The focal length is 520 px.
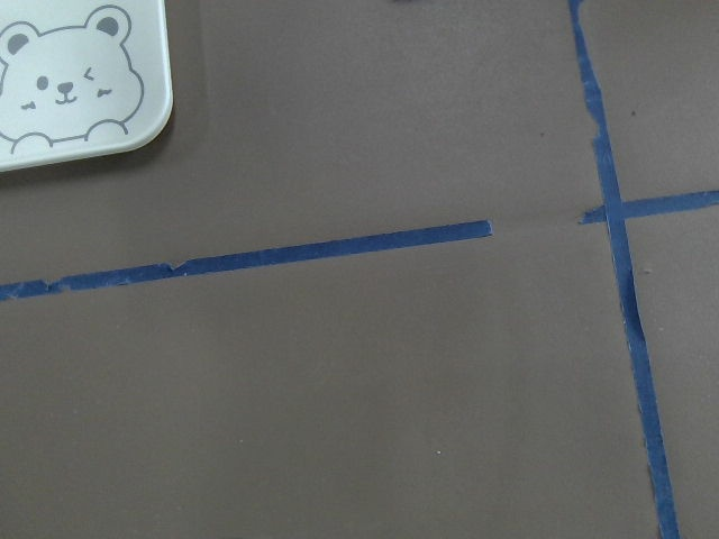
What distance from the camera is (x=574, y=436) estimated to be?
0.961ft

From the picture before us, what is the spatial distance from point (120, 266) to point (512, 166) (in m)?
0.25

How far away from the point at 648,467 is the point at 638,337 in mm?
72

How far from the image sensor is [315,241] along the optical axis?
316 millimetres

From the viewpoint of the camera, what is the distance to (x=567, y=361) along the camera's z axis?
298 mm

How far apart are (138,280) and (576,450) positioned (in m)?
0.28

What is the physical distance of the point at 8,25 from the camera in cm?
34.6

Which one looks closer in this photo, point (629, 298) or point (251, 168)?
point (629, 298)

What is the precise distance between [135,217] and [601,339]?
29.0 cm

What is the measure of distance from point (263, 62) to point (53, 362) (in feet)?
0.75

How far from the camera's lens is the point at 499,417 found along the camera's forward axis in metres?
0.30

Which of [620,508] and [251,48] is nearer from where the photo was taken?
[620,508]

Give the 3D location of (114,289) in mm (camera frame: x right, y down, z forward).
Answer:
(-153, 13, 322)

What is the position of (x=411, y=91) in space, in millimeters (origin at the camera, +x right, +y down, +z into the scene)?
(32, -109, 322)

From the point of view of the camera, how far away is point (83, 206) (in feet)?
1.08

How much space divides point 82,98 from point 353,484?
0.29m

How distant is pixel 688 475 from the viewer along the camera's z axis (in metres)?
0.29

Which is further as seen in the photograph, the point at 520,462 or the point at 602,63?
the point at 602,63

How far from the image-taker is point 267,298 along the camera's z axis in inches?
12.39

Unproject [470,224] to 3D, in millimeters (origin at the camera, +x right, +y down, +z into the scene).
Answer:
(65, -26, 310)

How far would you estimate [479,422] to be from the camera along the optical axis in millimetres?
298
